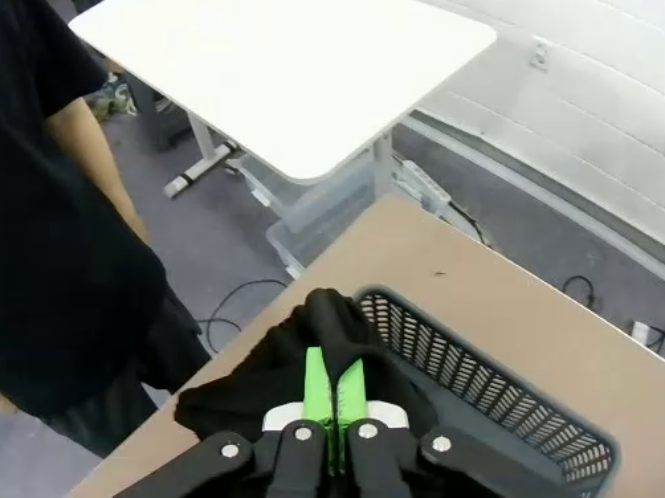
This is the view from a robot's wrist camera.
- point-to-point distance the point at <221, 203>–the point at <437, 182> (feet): 2.9
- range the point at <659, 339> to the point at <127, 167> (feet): 7.7
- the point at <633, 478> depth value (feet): 1.4
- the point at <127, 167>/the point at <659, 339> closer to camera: point at <659, 339>
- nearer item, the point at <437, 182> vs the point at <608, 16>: point at <608, 16>
